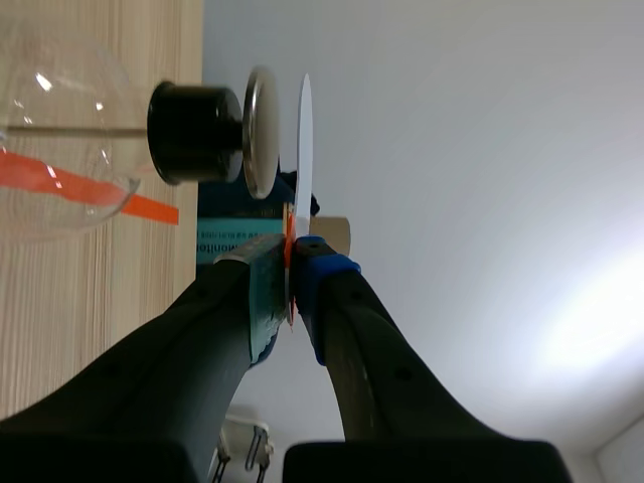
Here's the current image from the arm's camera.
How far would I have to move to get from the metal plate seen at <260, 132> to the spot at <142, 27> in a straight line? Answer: 30.9 centimeters
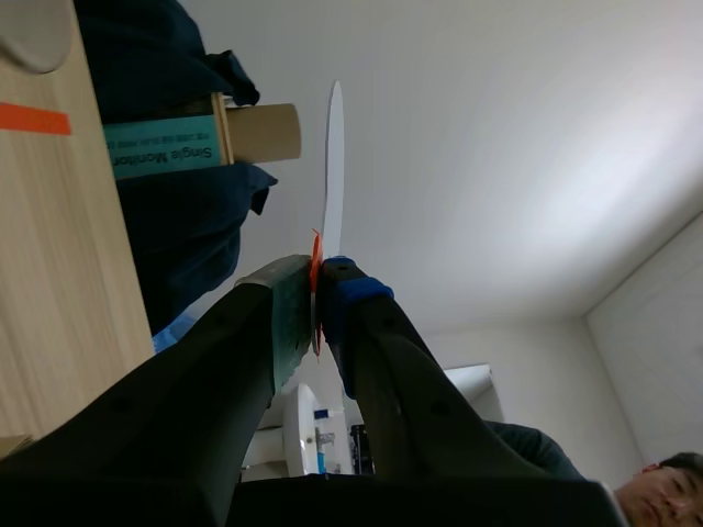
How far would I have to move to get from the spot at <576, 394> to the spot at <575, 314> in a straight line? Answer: 45.2 centimeters
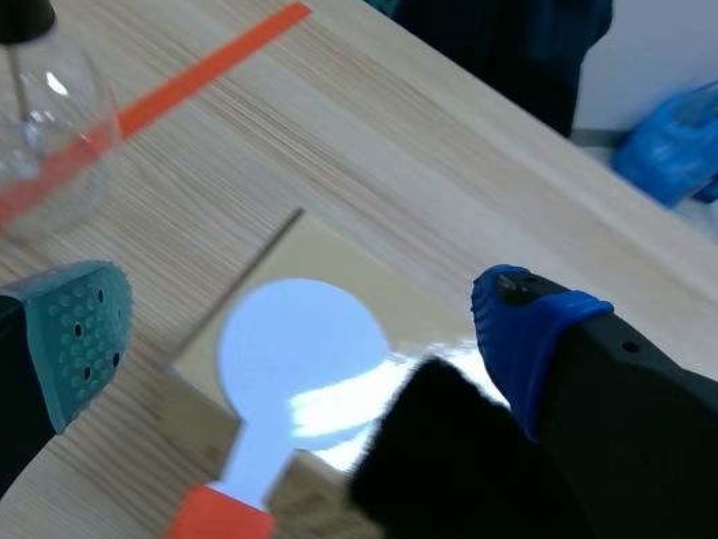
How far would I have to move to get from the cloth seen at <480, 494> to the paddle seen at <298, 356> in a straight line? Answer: 8.7 centimeters
